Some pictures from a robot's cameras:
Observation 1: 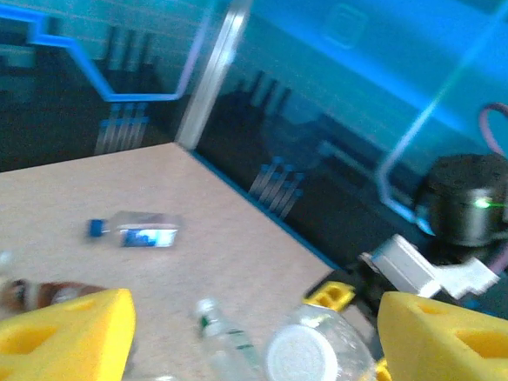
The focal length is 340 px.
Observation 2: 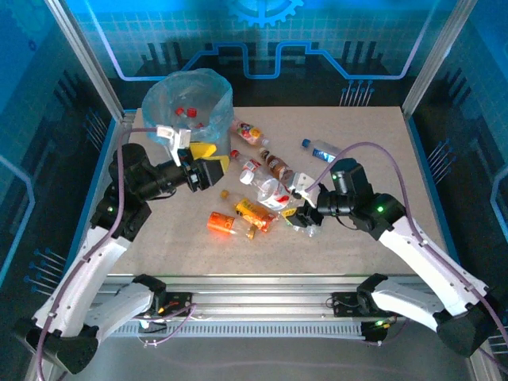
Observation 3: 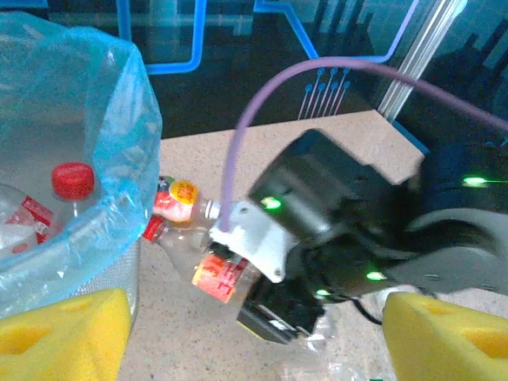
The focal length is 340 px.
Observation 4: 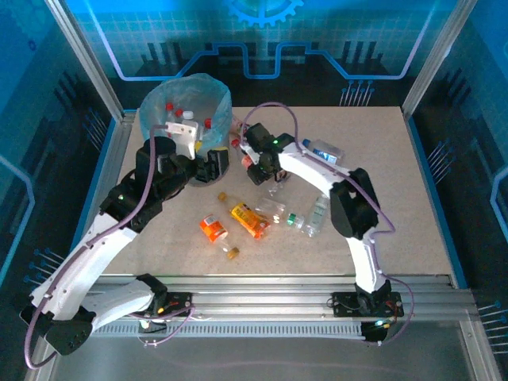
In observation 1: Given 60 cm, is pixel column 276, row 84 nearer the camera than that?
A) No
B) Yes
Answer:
A)
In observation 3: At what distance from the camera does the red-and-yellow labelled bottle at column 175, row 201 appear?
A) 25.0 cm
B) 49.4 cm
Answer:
B)
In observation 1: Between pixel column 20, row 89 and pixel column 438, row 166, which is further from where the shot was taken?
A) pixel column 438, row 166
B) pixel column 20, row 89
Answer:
B)
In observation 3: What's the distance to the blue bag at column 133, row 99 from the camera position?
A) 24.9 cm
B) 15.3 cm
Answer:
A)
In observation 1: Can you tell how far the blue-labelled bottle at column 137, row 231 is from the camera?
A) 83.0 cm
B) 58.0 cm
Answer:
B)
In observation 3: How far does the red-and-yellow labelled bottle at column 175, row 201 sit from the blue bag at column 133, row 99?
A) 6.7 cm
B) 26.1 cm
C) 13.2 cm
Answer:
B)
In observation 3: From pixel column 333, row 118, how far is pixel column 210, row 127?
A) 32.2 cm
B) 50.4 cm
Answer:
A)
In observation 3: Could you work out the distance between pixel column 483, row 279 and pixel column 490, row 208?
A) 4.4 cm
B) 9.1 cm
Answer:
A)
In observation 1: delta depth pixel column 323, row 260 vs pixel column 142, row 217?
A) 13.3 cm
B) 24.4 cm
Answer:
B)
